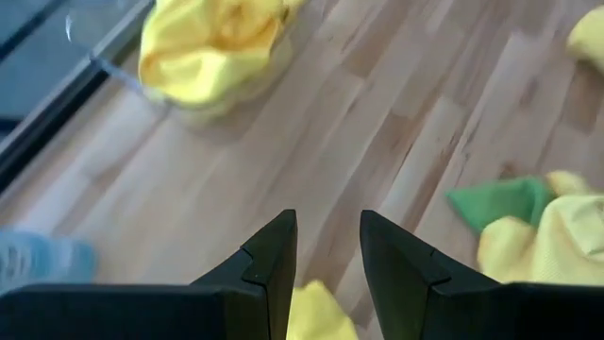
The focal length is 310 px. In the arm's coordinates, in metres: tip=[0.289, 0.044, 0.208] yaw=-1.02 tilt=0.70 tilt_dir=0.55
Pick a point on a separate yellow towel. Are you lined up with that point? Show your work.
Separate yellow towel: pixel (209, 37)
Where the gripper would land if it went straight down: (314, 265)
Offset right in the image ≈ -0.106 m
Offset up in the image ≈ 0.210 m
Image right, in the arm's axes = (cos(yaw), sin(yaw)) = (cos(-1.02), sin(-1.02)) = (0.523, -0.852)
Image up, in the arm's axes = (-sin(yaw), cos(yaw)) = (0.852, 0.523)
Move = offset right × image right + offset up × image up = -0.106 × (0.523, -0.852) + 0.210 × (0.852, 0.523) = (0.123, 0.200) m
New position = tip + move = (0.289, 0.044) + (0.123, 0.200) = (0.412, 0.244) m
Distance to move = √(0.123² + 0.200²) = 0.235 m
Lined up (within 0.02 m)? 0.235 ≥ 0.02, so no
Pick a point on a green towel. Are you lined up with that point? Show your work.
Green towel: pixel (516, 197)
Where the gripper would land if it went straight down: (314, 265)
Offset right in the image ≈ 0.218 m
Offset up in the image ≈ 0.068 m
Image right, in the arm's axes = (cos(yaw), sin(yaw)) = (cos(-1.02), sin(-1.02)) = (0.523, -0.852)
Image up, in the arm's axes = (-sin(yaw), cos(yaw)) = (0.852, 0.523)
Move = offset right × image right + offset up × image up = 0.218 × (0.523, -0.852) + 0.068 × (0.852, 0.523) = (0.172, -0.150) m
New position = tip + move = (0.289, 0.044) + (0.172, -0.150) = (0.461, -0.106) m
Distance to move = √(0.172² + (-0.150)²) = 0.228 m
Lined up (within 0.02 m)? 0.228 ≥ 0.02, so no
